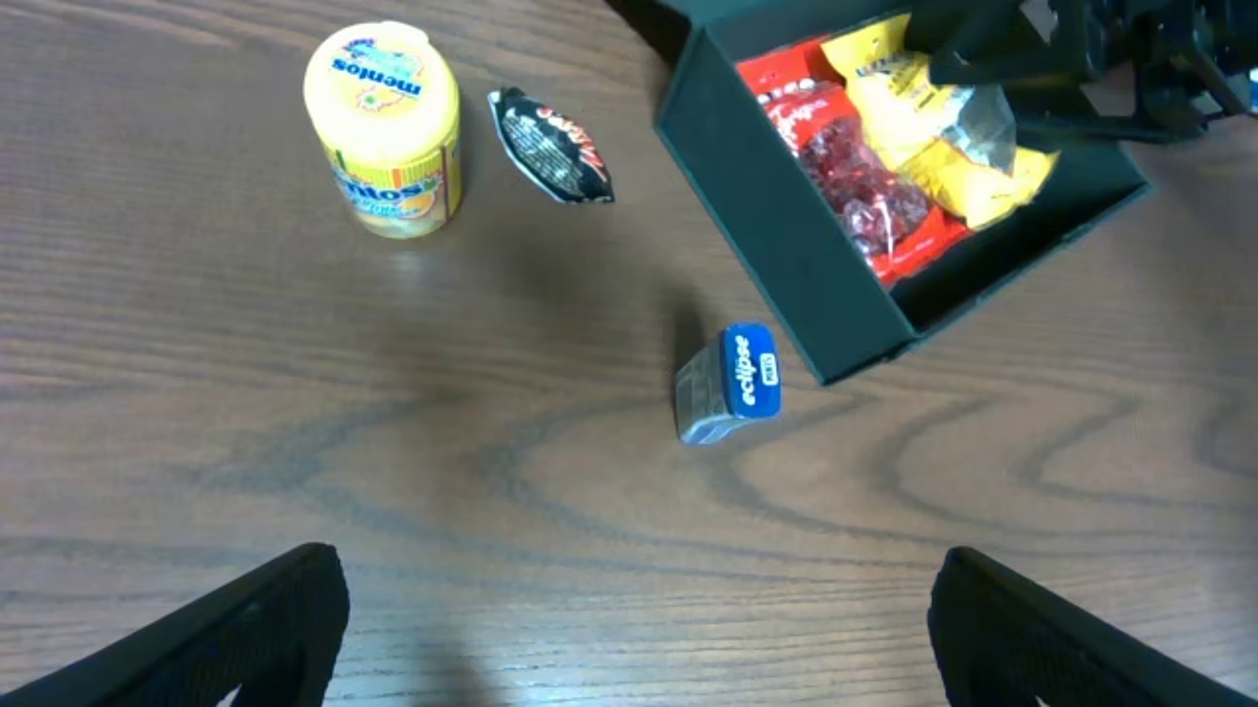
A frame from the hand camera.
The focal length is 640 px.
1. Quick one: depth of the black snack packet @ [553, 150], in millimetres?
334 mm.
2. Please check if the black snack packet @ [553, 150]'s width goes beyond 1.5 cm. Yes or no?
Yes.
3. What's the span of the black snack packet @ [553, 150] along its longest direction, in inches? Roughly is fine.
3 in.
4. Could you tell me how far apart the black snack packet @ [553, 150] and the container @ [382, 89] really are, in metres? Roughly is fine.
0.11 m.
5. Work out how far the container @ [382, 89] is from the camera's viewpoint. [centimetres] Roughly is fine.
24 cm.
